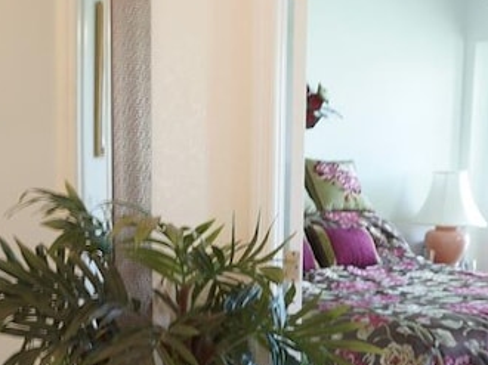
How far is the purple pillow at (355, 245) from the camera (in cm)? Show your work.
Opposite edges: (328, 224), (377, 264)
Physical size ≈ 31.8 cm
Size in pixels = sqrt((377 - 328)^2 + (264 - 224)^2) = 63 px
Focal length ≈ 990 px
Depth = focal length * physical size / size in pixels = 990 * 31.8 / 63 = 499.7 cm
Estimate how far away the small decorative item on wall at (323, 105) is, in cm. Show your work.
Opposite edges: (309, 85), (309, 130)
Physical size ≈ 24.7 cm
Size in pixels = 130 - 85 = 45 px
Depth = focal length * physical size / size in pixels = 990 * 24.7 / 45 = 543.4 cm
